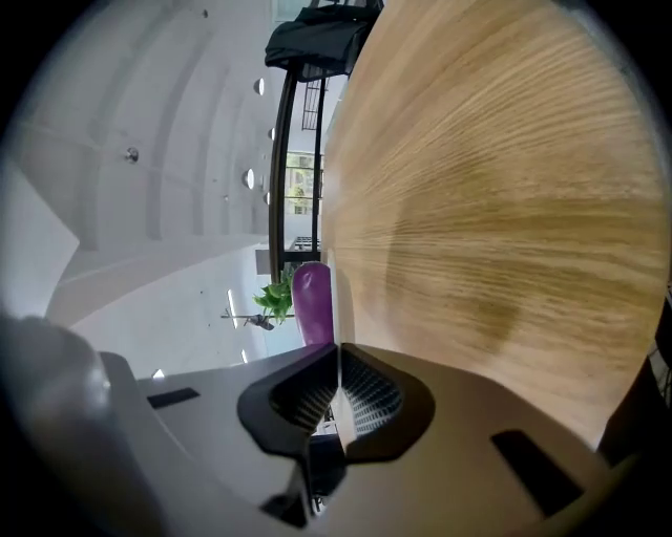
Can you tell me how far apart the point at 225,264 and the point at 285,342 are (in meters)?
3.897

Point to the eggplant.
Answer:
(312, 303)

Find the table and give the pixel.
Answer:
(505,209)

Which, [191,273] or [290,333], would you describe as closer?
[191,273]

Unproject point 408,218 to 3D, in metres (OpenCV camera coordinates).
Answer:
(0.069, -0.047, 0.145)

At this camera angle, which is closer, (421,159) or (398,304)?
(421,159)

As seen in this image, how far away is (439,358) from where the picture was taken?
104 millimetres

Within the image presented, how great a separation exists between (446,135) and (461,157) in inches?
1.01

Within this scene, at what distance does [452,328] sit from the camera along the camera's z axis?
96mm

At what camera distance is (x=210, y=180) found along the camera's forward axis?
11.311 feet

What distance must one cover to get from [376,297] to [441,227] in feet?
0.449

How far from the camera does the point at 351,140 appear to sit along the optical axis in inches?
11.81

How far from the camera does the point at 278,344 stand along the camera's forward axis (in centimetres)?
611.7

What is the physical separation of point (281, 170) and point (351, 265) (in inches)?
27.74

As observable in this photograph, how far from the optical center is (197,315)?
11.091 ft

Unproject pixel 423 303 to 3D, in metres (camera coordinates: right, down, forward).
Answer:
(0.075, 0.032, 0.128)

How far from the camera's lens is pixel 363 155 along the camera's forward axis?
9.40 inches

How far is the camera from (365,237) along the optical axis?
25.1 cm

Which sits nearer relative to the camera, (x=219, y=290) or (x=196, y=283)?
(x=196, y=283)
